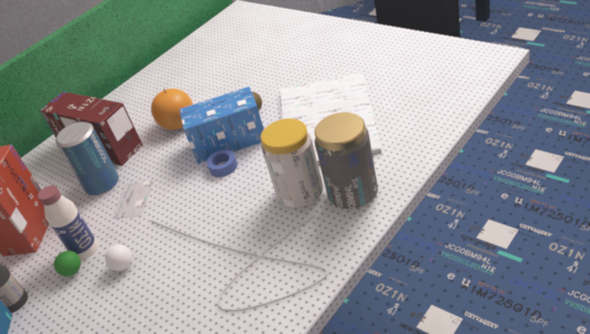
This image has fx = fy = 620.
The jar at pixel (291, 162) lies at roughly 0.91 metres from the camera.
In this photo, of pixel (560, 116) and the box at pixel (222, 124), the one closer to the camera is the box at pixel (222, 124).
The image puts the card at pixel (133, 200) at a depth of 1.07 metres.
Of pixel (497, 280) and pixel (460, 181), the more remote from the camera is pixel (460, 181).
